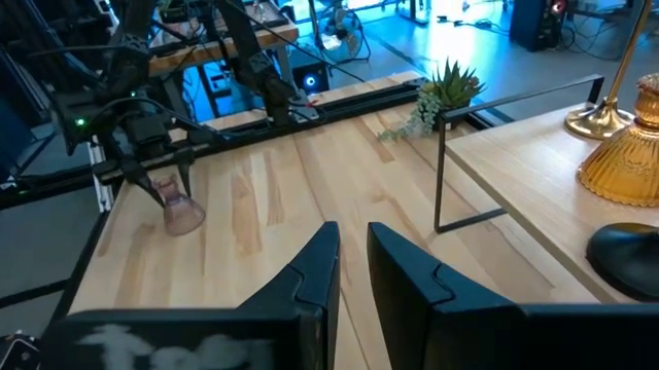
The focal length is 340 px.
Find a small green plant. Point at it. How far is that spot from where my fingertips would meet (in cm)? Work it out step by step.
Where the fingertips would meet: pixel (360, 239), depth ~ 10.9 cm
Small green plant: pixel (449, 91), depth ~ 61.2 cm
Ahead = object depth - fingertip depth = 61.2 - 10.9 = 50.3 cm
Right of the fingertips ~ 21.3 cm
Down from the fingertips ~ -18.4 cm
Total distance = sqrt(ahead**2 + right**2 + down**2) = sqrt(50.3**2 + 21.3**2 + (-18.4)**2) = 57.6 cm
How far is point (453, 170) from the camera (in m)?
0.574
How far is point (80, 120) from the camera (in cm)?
50.2
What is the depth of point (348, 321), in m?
0.385
